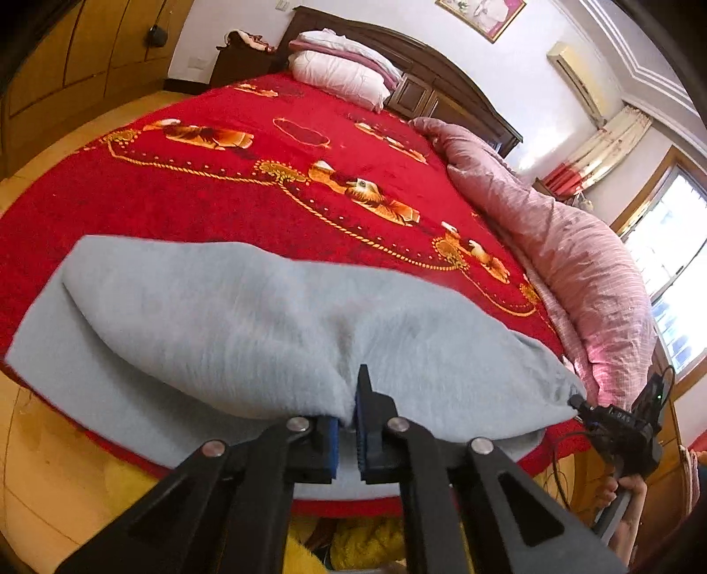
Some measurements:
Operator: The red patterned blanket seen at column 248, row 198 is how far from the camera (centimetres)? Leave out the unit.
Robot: 28.0
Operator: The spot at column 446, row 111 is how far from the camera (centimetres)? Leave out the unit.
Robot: 157.6
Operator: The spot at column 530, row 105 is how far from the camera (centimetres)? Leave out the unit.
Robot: 143.4
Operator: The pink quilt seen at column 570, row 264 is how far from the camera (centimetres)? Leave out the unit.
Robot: 50.4
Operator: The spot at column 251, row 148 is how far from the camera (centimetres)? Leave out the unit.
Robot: 35.9
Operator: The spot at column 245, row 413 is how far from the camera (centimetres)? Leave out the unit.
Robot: 11.8
